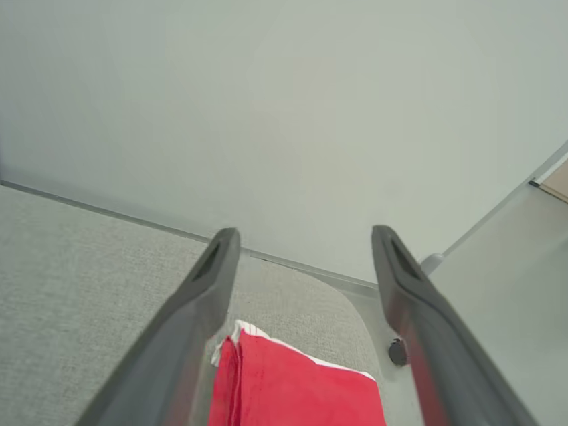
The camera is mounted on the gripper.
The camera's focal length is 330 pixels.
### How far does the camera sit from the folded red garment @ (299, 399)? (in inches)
9.1 inches or so.

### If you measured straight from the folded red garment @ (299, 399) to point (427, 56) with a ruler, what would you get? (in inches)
Just about 19.6 inches.

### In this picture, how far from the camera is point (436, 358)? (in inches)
I'd estimate 2.6 inches.

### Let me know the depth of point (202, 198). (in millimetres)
Approximately 658 millimetres.

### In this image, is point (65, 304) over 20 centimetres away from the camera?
yep

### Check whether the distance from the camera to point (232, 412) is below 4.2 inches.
nope

